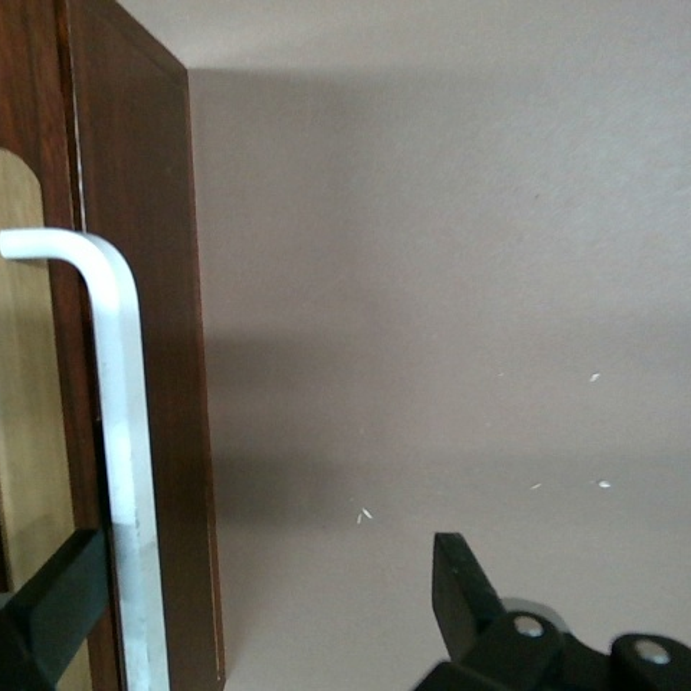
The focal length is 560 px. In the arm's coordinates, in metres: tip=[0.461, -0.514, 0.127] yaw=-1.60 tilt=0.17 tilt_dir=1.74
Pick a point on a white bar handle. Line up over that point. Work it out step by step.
White bar handle: pixel (92, 255)
Spot straight below the gripper: (327, 437)
Gap right in the image: about -0.037 m
Gap up in the image: about 0.090 m
Image right, in the arm's axes = (cos(yaw), sin(yaw)) = (cos(-1.60), sin(-1.60)) = (-0.029, -1.000)
Image up, in the arm's axes = (-sin(yaw), cos(yaw)) = (1.000, -0.029)
Move = gap right * image right + gap up * image up = -0.037 * (-0.029, -1.000) + 0.090 * (1.000, -0.029) = (0.091, 0.034) m
Target = tip + move = (0.461, -0.514) + (0.091, 0.034) = (0.552, -0.480) m
Length of the move = sqrt(0.091^2 + 0.034^2) = 0.097 m
Lined up before moving (within 0.02 m)? 0.097 >= 0.02, so no
